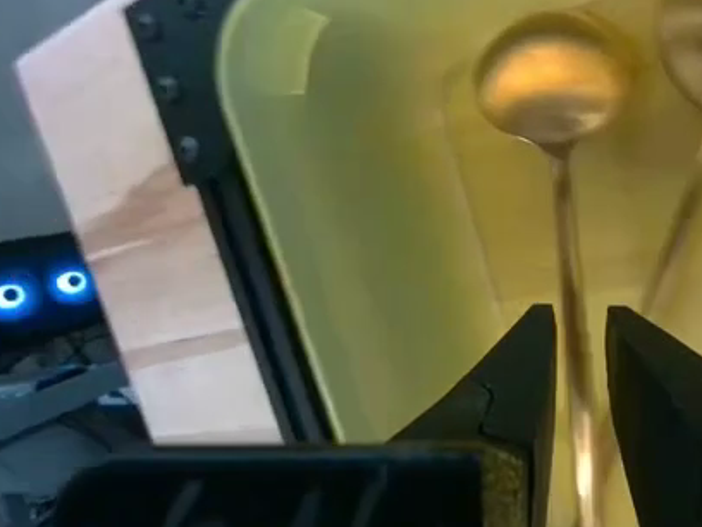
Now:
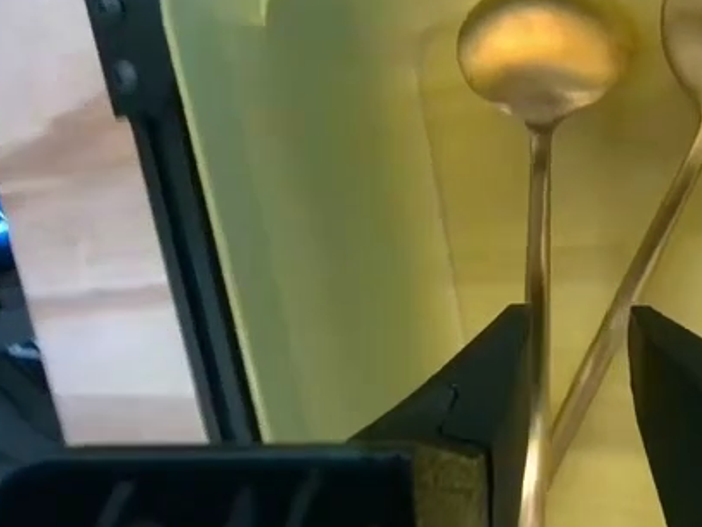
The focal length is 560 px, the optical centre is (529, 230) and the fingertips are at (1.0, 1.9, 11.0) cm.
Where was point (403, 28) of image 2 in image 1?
[425, 74]
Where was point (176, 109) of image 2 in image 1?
[236, 172]
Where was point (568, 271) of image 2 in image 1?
[600, 280]
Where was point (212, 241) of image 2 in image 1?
[279, 285]
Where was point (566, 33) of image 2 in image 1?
[572, 62]
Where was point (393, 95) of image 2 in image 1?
[421, 134]
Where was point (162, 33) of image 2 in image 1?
[219, 110]
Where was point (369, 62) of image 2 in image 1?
[398, 110]
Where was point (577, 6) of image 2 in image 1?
[580, 36]
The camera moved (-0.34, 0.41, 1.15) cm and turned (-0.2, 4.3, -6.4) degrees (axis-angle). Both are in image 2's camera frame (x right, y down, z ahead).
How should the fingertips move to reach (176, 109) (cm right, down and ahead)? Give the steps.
Match in image 1: (236, 172)
Lens distortion: small
Corrected for the turn = (236, 172) rotated by (0.2, -4.3, 6.4) degrees = (189, 131)
Shift in y = 131 - 109 = 22 px
Pixels from centre = 131 - 230 = -99 px
Depth = (focal length · move down - pixels from centre · move ahead) / shift = (560 · 0.41 - (-99) · 1.15) / 22 = (229.6 - (-113.85)) / 22 = 343.45 / 22 = 15.6 cm
Right of the camera ≈ -10.0 cm
Down from the camera ≈ -3.4 cm
From the fingertips = (right, down, depth) - fingertips = (-10.0, -3.4, 15.6) - (1.0, 1.9, 11.0) = (-11.0, -5.3, 4.6) cm
Between the fingers? no
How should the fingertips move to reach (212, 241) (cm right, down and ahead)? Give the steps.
Match in image 1: (279, 285)
Lens distortion: small
Corrected for the turn = (279, 285) rotated by (0.2, -4.3, 6.4) degrees = (222, 253)
Shift in y = 253 - 241 = 12 px
Pixels from centre = 253 - 230 = 23 px
Depth = (focal length · move down - pixels from centre · move ahead) / shift = (560 · 0.41 - 23 · 1.15) / 12 = (229.6 - 26.45) / 12 = 203.15 / 12 = 16.9 cm
Right of the camera = (x - centre x) · depth / focal length = (212 - 529) · 16.9 / 560 = -9.6 cm
Down from the camera = (y - centre y) · depth / focal length = (241 - 230) · 16.9 / 560 = 0.3 cm
From the fingertips = (right, down, depth) - fingertips = (-9.6, 0.3, 16.9) - (1.0, 1.9, 11.0) = (-10.6, -1.6, 5.9) cm
Between the fingers? no
